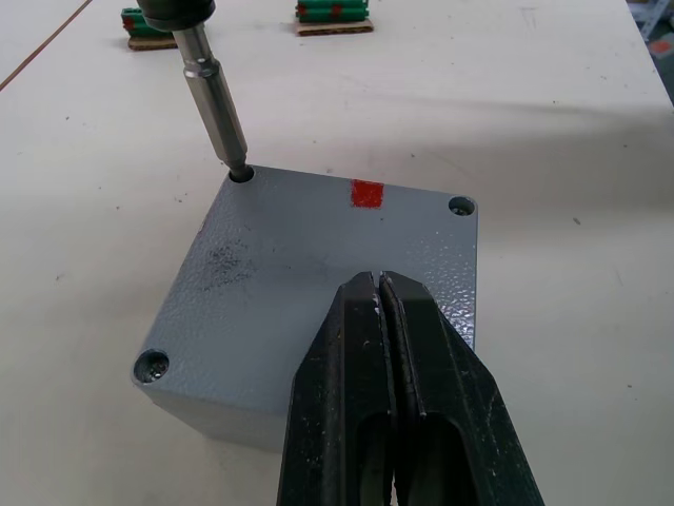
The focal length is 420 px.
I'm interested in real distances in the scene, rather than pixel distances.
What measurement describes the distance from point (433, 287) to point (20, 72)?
0.912 ft

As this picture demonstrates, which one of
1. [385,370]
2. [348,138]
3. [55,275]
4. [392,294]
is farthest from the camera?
[348,138]

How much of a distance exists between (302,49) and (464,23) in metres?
0.116

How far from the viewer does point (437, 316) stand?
7.5 centimetres

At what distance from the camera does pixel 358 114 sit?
8.87 inches

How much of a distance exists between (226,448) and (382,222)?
0.087 m

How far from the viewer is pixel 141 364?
9.5cm

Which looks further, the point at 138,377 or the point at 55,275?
the point at 55,275

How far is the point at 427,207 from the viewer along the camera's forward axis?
0.396 feet

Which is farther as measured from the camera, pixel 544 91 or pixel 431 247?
pixel 544 91

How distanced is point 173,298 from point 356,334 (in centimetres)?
5.5

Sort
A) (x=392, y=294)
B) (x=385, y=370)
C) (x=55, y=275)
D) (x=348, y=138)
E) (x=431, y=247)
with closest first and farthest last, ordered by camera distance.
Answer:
(x=385, y=370) < (x=392, y=294) < (x=431, y=247) < (x=55, y=275) < (x=348, y=138)

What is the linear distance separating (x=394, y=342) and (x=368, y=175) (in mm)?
138

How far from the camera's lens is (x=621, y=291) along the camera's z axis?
0.166m

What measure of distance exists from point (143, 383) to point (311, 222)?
0.189 ft

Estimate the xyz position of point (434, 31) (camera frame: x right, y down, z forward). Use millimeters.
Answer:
(66, -150, 276)

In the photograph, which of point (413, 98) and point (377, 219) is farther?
point (413, 98)

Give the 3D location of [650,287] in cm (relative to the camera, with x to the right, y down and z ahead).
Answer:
(12.9, 1.4, 16.7)

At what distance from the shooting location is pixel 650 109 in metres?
0.235

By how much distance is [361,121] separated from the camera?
222 mm

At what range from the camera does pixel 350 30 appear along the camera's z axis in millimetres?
271

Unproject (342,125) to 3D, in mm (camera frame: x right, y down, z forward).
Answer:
(3, -68, 219)

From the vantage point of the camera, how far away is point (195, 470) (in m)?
0.128
